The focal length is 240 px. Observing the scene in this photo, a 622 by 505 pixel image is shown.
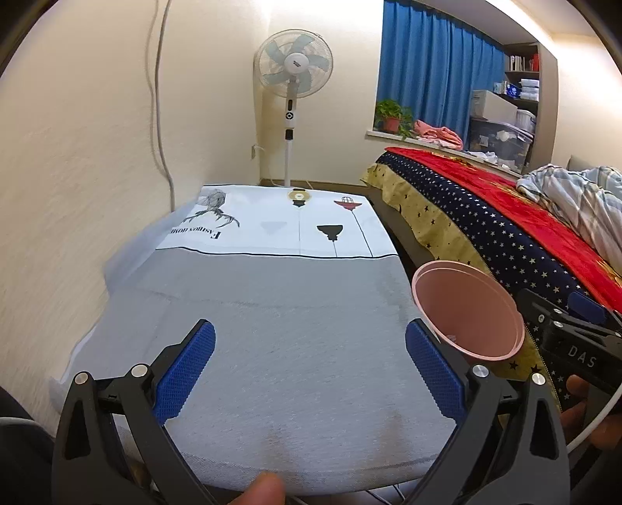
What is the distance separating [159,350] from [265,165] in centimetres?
158.0

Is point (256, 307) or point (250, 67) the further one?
point (250, 67)

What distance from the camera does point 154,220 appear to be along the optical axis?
0.405 meters

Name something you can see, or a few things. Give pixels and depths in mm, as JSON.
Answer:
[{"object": "bin", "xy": [466, 310], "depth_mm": 449}]

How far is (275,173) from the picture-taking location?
64.89 inches

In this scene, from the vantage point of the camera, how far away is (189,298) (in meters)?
0.308

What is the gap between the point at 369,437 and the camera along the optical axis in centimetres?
17.1

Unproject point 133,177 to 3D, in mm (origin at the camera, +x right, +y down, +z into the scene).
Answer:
(-305, -131, 313)

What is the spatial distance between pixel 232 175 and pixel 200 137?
0.393m

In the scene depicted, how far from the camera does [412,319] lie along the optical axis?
0.302m

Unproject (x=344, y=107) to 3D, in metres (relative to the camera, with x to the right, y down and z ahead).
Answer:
(0.224, -1.006, 1.411)

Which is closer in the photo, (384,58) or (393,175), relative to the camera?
(393,175)

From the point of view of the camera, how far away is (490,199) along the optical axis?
467 millimetres

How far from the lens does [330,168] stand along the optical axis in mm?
1659

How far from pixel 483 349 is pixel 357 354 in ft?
1.166

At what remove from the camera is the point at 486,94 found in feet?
4.931

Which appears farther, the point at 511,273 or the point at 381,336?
the point at 511,273

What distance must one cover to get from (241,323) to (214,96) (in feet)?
2.284
